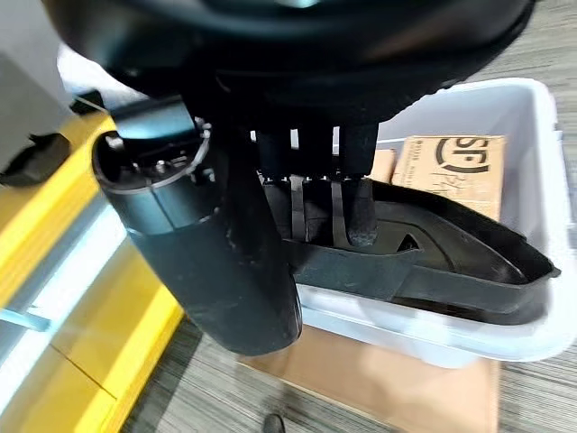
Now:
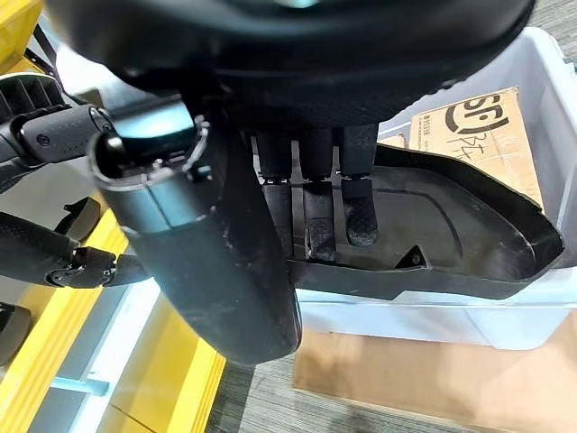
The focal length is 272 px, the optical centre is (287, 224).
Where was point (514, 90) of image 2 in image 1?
[503, 139]
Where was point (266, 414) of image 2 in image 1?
[206, 377]
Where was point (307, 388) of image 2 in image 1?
[252, 364]
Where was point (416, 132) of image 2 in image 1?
[407, 155]
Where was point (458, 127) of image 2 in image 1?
[444, 162]
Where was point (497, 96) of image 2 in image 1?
[487, 140]
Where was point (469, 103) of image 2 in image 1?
[461, 140]
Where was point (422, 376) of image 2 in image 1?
[354, 372]
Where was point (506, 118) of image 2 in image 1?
[488, 166]
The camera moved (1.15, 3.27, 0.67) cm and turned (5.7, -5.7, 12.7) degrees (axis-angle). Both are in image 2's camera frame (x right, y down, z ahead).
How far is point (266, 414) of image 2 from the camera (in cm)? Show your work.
Match in image 1: (206, 377)
Lens distortion: small
With the camera's turn undone = (206, 377) rotated by (-5.7, 5.7, -12.7) degrees = (270, 423)
Parallax in y = 423 - 414 = 9 px, too small to triangulate
Depth ≈ 80.2 cm
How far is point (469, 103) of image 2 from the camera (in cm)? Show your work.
Match in image 1: (461, 140)
Lens distortion: small
With the camera's turn undone = (461, 140) rotated by (-5.7, 5.7, -12.7) degrees = (474, 124)
Parallax in y = 124 - 103 = 21 px
Pixels from centre = 124 - 224 = -100 px
Depth = (focal length * move down - pixels from centre * move ahead) / parallax = (272 * 3.27 - (-100) * 0.67) / 21 = (889.44 - (-67)) / 21 = 956.44 / 21 = 45.5 cm
